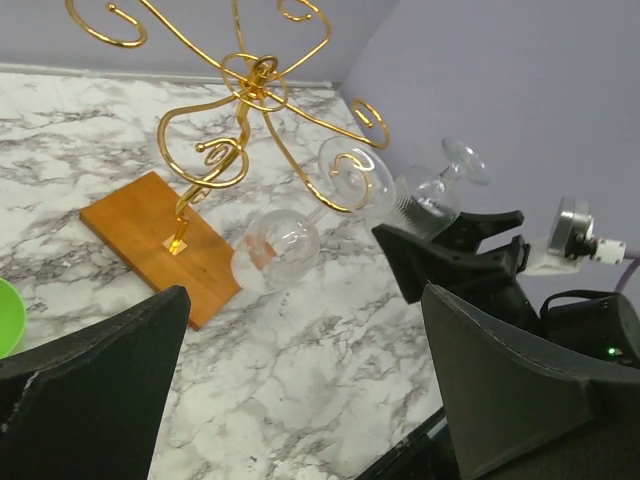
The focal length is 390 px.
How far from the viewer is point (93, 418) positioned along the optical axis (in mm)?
87

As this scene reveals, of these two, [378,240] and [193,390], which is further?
[193,390]

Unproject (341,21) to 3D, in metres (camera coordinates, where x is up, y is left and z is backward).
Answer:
(0.455, -0.037, -0.793)

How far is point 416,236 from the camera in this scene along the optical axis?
1.224ft

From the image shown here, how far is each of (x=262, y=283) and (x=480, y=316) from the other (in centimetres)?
28.7

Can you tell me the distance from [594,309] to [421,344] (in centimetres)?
39.9

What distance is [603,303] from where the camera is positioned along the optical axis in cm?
33.4

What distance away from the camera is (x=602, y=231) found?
2.080 feet

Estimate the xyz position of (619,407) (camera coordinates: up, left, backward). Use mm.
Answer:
(-22, -40, -52)

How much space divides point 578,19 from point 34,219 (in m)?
0.818

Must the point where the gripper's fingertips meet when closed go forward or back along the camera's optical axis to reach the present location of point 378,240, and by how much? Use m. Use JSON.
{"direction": "forward", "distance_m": 0.227}

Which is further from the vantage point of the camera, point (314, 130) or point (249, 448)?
point (314, 130)

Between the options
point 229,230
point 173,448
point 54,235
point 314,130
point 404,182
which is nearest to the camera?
point 404,182

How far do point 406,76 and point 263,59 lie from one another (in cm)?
63.7

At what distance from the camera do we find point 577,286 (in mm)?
681

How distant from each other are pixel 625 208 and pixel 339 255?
0.460 meters

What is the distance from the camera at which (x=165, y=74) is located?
2.271 feet

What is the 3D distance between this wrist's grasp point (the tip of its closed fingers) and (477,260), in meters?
0.230

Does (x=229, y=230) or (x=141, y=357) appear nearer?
(x=141, y=357)

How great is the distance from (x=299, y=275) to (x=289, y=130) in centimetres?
50.0

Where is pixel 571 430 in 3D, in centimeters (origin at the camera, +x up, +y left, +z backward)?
(-3.0, -4.0, -6.2)

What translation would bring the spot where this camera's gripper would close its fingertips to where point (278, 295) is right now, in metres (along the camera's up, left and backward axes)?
(-0.059, 0.062, -0.455)

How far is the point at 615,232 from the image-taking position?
620mm

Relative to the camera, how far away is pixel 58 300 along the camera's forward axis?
1.478ft

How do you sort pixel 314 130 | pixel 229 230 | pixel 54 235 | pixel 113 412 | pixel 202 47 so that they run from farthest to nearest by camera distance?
1. pixel 314 130
2. pixel 202 47
3. pixel 229 230
4. pixel 54 235
5. pixel 113 412

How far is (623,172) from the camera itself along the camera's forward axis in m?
0.594

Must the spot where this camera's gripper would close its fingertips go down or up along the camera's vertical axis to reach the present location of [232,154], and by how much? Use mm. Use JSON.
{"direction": "up", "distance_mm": 111}
